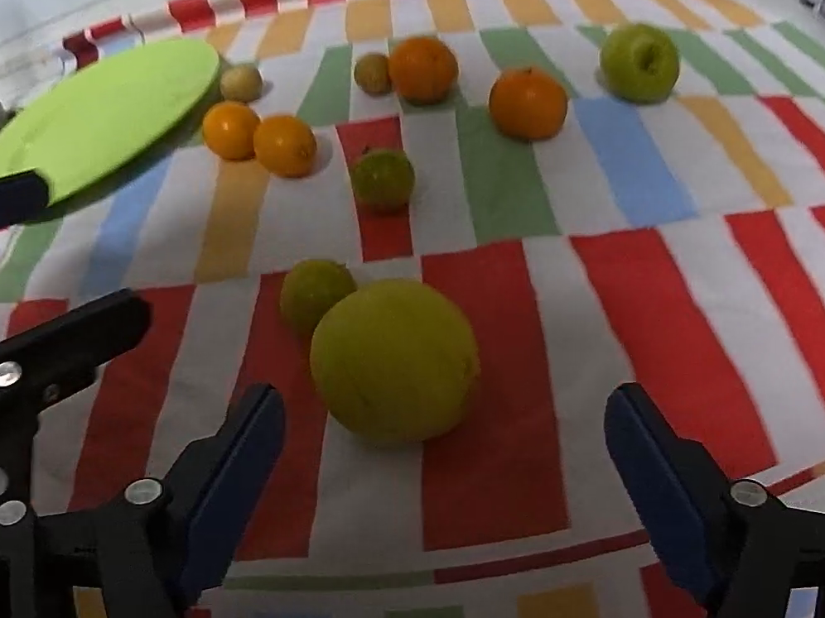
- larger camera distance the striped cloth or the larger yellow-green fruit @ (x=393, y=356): the striped cloth
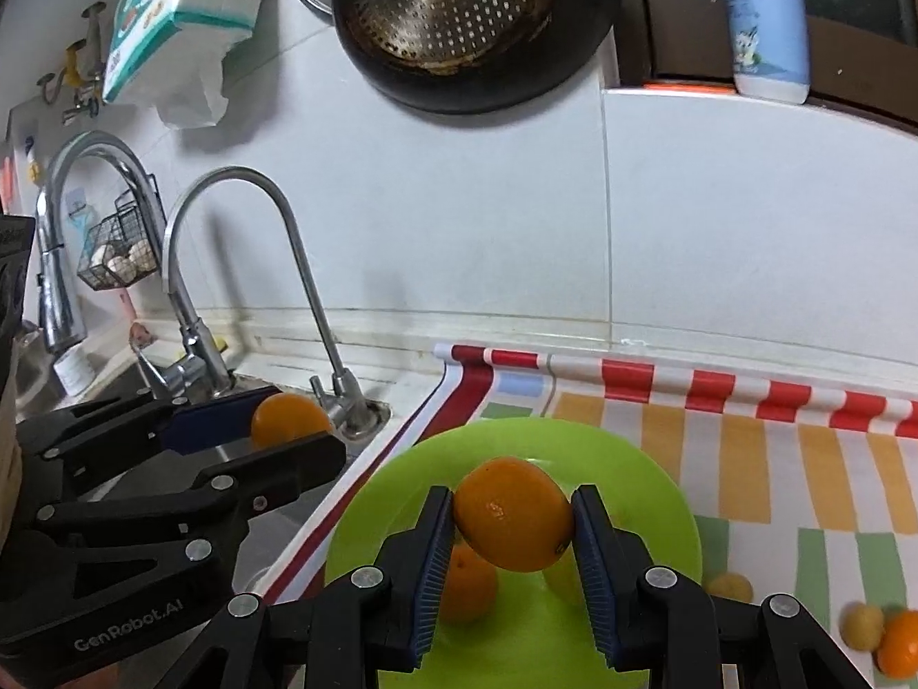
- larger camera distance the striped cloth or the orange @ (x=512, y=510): the striped cloth
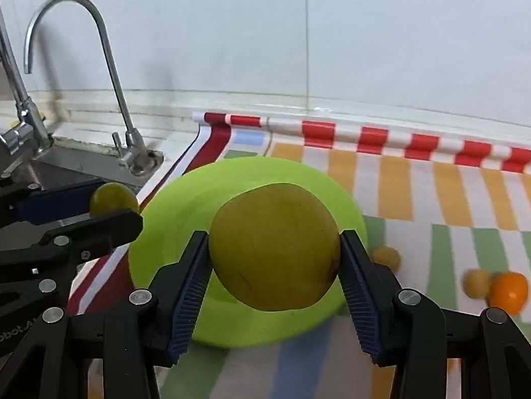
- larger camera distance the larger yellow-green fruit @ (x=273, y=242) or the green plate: the green plate
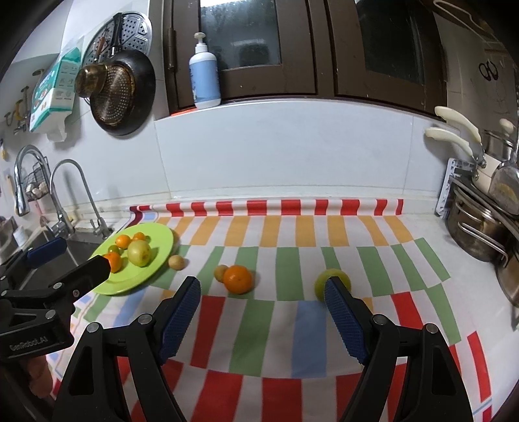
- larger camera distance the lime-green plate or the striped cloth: the lime-green plate
